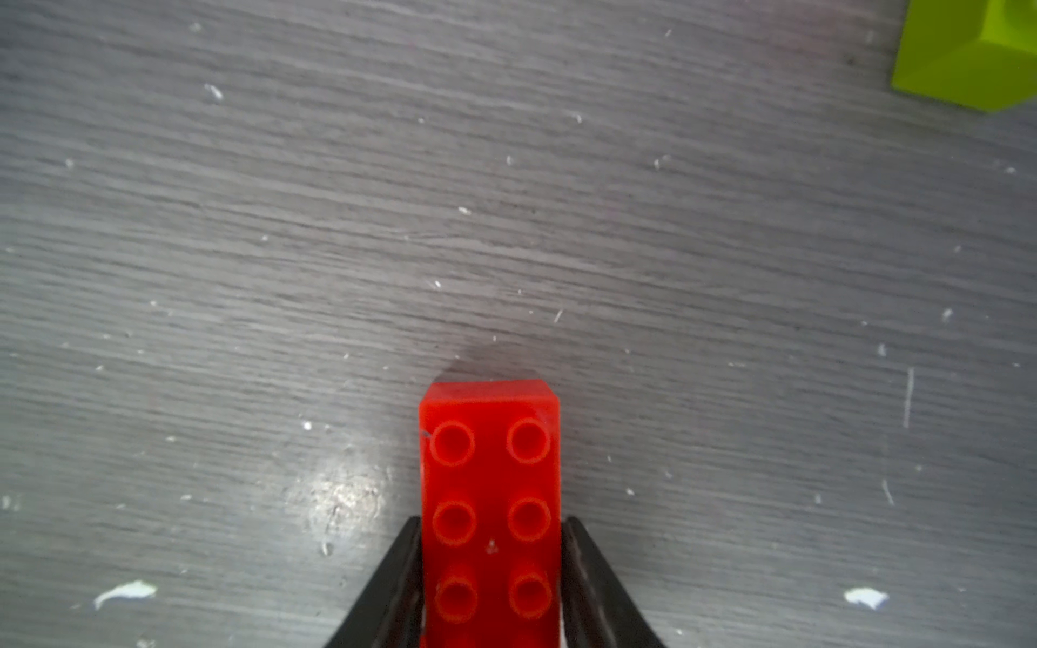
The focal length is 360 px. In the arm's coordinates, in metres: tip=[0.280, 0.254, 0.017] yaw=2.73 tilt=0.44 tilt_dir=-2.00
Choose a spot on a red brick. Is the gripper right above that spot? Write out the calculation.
Red brick: at (491, 449)
Going straight down, the gripper lands at: (501, 533)
Error right in the image ~ -0.003 m
Error up in the image ~ 0.028 m
Image right, in the arm's axes = (cos(yaw), sin(yaw)) = (cos(2.73), sin(2.73)) = (-0.916, 0.400)
Image up, in the arm's axes = (-sin(yaw), cos(yaw)) = (-0.400, -0.916)
Move = error right * image right + error up * image up = -0.003 * (-0.916, 0.400) + 0.028 * (-0.400, -0.916) = (-0.008, -0.027) m
Target = tip + move = (0.280, 0.254) + (-0.008, -0.027) = (0.272, 0.227) m
Length of the move = sqrt((-0.008)**2 + (-0.027)**2) = 0.028 m
Lined up (within 0.02 m)? 0.028 >= 0.02, so no
